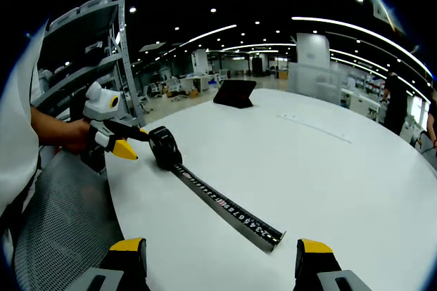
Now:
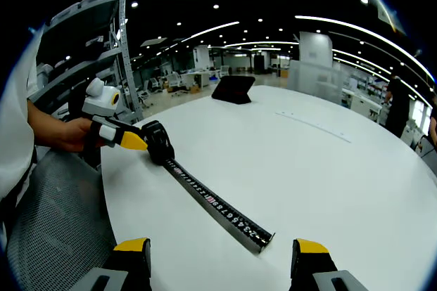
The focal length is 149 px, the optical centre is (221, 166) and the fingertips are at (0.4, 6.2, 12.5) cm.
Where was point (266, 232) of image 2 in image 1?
[276, 231]
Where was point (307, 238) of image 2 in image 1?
[311, 238]
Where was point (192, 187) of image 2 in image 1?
[202, 191]
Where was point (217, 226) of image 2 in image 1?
[228, 227]
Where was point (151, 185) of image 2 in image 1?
[159, 190]
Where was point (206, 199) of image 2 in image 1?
[217, 203]
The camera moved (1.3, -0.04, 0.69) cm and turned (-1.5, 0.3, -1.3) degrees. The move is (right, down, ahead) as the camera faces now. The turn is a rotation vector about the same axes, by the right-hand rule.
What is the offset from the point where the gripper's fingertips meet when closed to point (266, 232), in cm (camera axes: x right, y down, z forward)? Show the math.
In image 1: (276, 231)
Lens distortion: too large to triangulate
Estimated depth ≈ 16.1 cm
Right of the camera ≈ 5.3 cm
Down from the camera ≈ 7.9 cm
Offset = (right, down, depth) - fingertips = (5.3, 7.9, 16.1) - (0.4, 6.2, 12.5) = (4.9, 1.7, 3.6) cm
Between the fingers? no
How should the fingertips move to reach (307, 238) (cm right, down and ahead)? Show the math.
In image 1: (311, 238)
Lens distortion: too large to triangulate
Estimated depth ≈ 15.1 cm
Right of the camera ≈ 10.8 cm
Down from the camera ≈ 9.1 cm
Offset = (right, down, depth) - fingertips = (10.8, 9.1, 15.1) - (0.4, 6.2, 12.5) = (10.4, 2.9, 2.6) cm
Between the fingers? no
